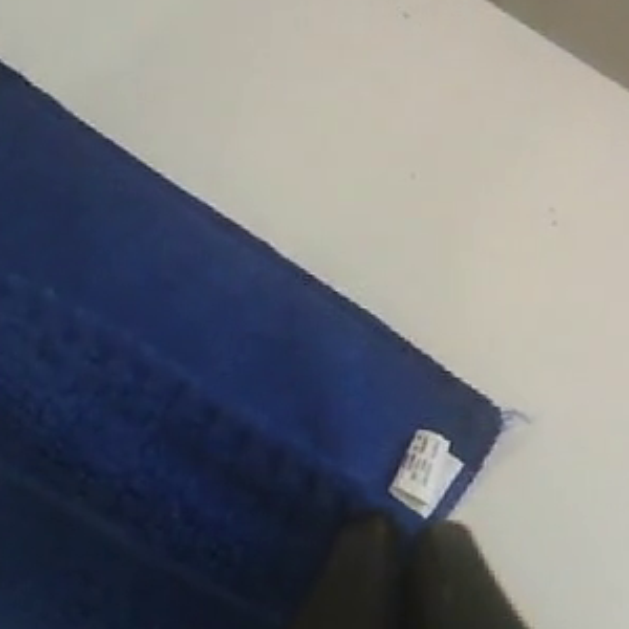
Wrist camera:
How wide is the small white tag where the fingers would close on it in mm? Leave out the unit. 19
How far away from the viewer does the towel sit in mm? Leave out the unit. 314
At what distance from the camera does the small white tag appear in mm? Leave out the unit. 364
